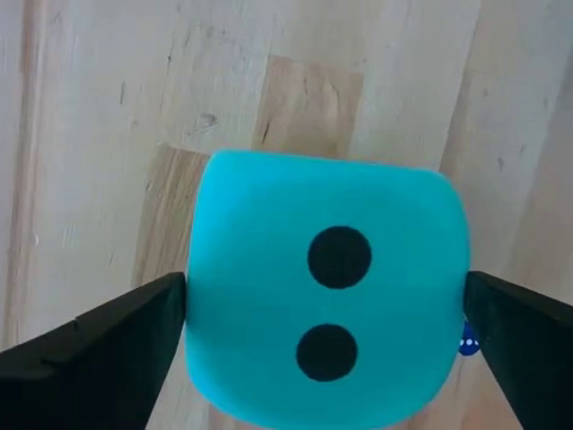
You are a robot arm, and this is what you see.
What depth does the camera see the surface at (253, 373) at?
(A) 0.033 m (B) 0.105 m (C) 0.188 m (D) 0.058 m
B
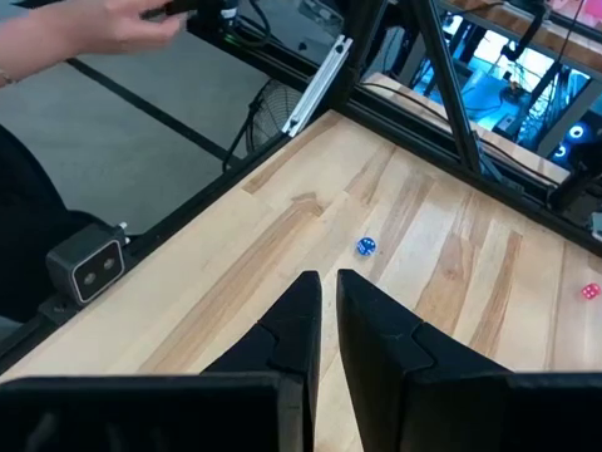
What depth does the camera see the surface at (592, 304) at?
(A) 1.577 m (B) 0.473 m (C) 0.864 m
B
